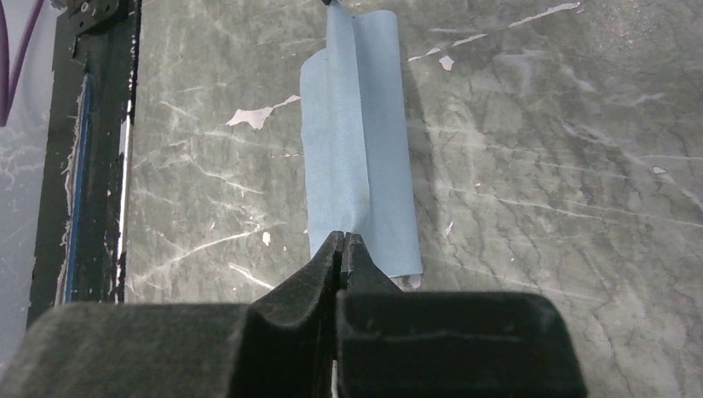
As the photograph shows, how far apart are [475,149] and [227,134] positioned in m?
0.17

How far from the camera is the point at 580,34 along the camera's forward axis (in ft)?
0.54

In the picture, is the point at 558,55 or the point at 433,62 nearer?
the point at 558,55

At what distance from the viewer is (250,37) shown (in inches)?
10.31

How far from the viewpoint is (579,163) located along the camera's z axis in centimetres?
15.5

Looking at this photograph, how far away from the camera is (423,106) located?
19.3cm

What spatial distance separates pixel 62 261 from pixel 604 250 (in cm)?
38.2

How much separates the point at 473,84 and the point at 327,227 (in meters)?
0.11

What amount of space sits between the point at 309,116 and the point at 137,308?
0.20m

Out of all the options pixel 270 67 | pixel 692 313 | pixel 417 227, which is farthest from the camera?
pixel 270 67

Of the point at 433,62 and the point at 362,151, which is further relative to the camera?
the point at 433,62

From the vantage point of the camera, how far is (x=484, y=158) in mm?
174

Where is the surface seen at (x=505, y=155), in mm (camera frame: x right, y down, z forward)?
(72, -20, 170)

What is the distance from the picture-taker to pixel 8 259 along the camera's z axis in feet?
1.16

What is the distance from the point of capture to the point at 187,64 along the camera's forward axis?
0.29 m

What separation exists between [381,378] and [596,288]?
152 millimetres

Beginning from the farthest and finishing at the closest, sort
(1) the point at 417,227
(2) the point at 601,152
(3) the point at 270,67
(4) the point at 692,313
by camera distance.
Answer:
(3) the point at 270,67, (1) the point at 417,227, (2) the point at 601,152, (4) the point at 692,313

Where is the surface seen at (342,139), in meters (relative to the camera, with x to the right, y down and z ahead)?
(-0.004, -0.026, 0.163)

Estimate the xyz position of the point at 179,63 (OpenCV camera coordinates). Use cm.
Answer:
(-13.7, -10.8, 29.5)

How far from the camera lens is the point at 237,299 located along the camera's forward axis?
0.745ft

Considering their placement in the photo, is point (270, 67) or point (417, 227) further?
point (270, 67)

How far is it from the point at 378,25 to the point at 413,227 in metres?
0.11

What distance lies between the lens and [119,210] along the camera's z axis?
29.5 cm
